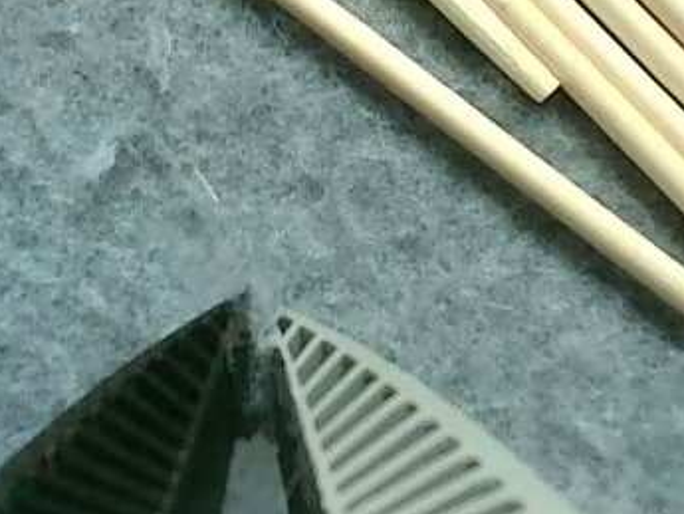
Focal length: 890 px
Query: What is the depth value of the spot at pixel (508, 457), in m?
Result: about 0.09 m
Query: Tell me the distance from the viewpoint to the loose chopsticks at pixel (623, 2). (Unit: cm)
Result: about 13 cm
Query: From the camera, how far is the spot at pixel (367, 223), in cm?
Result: about 14 cm
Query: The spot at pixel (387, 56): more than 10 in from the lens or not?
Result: no
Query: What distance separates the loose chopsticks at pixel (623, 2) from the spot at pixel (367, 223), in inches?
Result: about 2 in
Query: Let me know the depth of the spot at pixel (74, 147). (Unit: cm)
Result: about 13 cm
